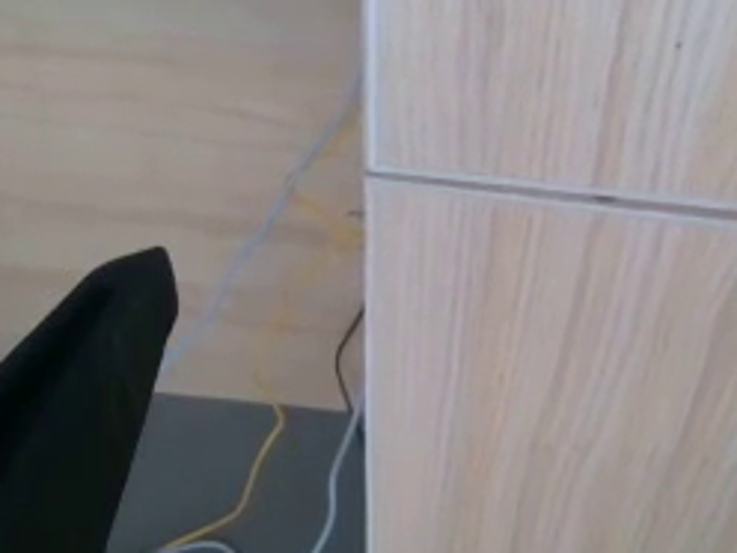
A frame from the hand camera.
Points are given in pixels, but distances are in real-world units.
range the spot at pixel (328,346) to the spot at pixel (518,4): 0.891 metres
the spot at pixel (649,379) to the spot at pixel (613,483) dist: 0.086 metres
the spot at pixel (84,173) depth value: 1.080 metres
